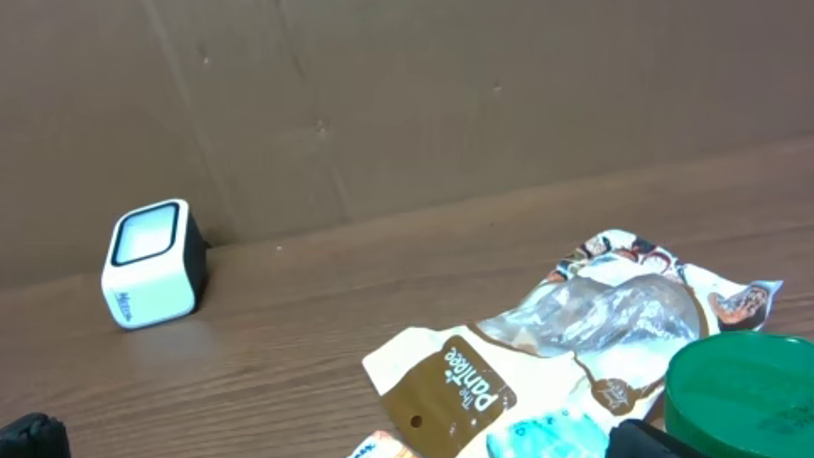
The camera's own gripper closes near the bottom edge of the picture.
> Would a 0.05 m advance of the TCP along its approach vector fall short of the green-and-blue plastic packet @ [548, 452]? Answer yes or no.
Yes.
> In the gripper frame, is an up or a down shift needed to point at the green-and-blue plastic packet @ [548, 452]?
Down.
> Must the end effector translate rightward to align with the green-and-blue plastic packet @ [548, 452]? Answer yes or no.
Yes.
